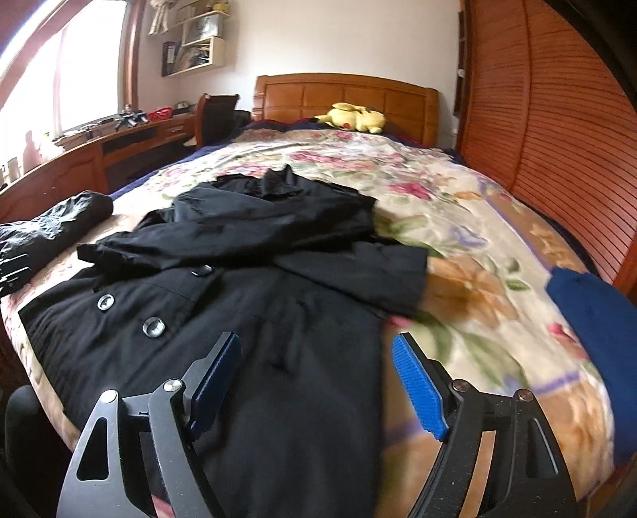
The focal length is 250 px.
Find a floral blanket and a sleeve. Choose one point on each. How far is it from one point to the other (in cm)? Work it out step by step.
Floral blanket: pixel (489, 320), depth: about 24.7 cm
Sleeve: pixel (381, 275), depth: about 26.9 cm
Difference in the image plane: about 15.5 cm
Depth difference = 26.9 - 24.7 = 2.2 cm
Straight-line distance = sqrt(difference in the image plane^2 + depth difference^2) = sqrt(15.5^2 + 2.2^2) = 15.7 cm
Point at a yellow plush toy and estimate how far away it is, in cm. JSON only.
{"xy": [343, 116], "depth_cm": 137.7}
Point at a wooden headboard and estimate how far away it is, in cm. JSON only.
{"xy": [290, 98], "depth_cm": 152.3}
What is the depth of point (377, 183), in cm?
64.8
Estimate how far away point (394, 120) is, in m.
1.492
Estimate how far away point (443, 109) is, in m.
1.436
